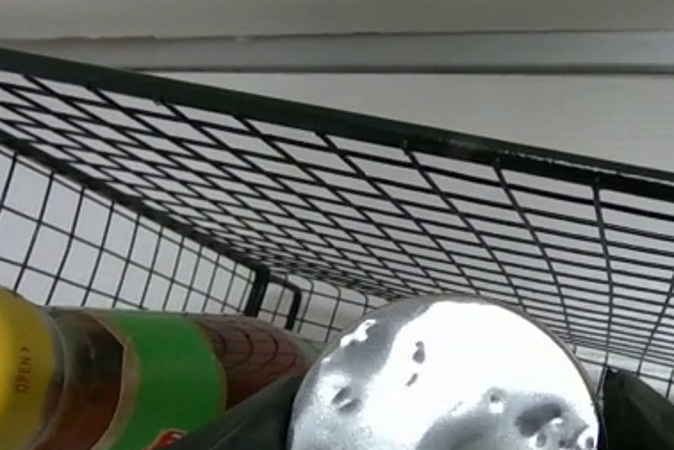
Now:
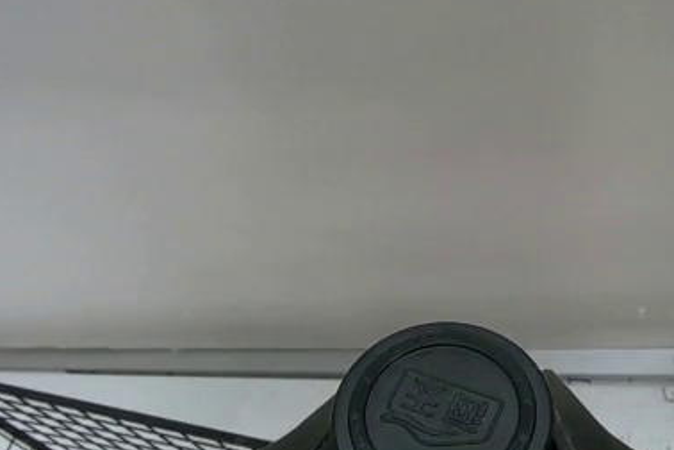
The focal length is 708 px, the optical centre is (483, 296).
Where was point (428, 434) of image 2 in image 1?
moved
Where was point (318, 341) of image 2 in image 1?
[435, 21]
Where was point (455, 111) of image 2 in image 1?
out of view
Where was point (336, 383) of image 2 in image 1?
[466, 79]
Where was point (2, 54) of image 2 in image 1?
out of view
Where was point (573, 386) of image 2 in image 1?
out of view
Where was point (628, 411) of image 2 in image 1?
out of view
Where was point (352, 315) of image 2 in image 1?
out of view
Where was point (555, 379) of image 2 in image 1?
on the gripper
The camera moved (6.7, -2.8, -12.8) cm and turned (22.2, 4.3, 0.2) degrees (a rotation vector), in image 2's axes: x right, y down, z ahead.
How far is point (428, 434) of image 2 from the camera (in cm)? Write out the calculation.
In image 1: it moved, so can't triangulate
Estimated depth ≈ 9.8 cm
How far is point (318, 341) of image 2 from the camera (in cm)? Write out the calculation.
In image 1: (435, 21)
Lens distortion: small
With the camera's turn undone = (435, 21) rotated by (-22.2, -4.3, -0.2) degrees = (385, 307)
Parallax in x = 385 − 318 = 67 px
Pixels from centre = 385 − 483 = -98 px
Depth = (focal length × move right − pixels from centre × move ahead) / parallax = (708 × 6.7 − (-98) × (-12.8)) / 67 = (4743.6 − 1254.4) / 67 = 3489.2 / 67 = 52.1 cm
